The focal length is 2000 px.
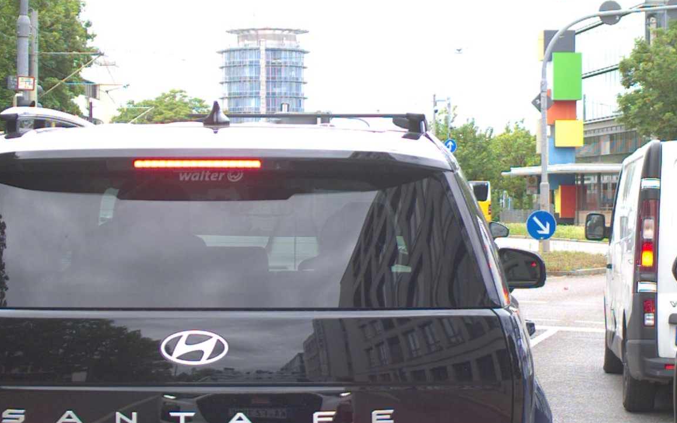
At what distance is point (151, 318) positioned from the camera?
501cm

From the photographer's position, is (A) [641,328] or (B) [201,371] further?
(A) [641,328]

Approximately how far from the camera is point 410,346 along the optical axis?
5.01 metres

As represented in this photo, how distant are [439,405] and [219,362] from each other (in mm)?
590

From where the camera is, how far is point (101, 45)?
7999cm

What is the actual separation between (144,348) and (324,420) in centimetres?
47

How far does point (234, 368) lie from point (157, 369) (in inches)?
7.2

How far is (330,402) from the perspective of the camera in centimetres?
493

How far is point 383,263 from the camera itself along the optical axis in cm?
490

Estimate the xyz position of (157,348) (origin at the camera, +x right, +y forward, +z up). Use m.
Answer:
(-0.45, 4.94, -0.34)

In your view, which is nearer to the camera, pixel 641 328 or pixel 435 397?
pixel 435 397

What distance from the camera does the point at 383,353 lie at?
194 inches

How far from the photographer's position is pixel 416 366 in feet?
15.9

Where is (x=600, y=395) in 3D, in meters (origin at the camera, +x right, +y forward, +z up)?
(2.05, 15.58, -1.43)

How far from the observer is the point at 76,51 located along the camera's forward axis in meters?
75.4

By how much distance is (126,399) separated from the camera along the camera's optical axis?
16.1 feet

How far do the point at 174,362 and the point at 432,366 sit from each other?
2.06 ft

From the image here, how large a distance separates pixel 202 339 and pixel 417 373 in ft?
1.75

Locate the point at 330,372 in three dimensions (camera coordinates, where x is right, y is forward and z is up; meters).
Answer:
(-0.02, 4.92, -0.39)

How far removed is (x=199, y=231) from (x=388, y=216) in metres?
2.56
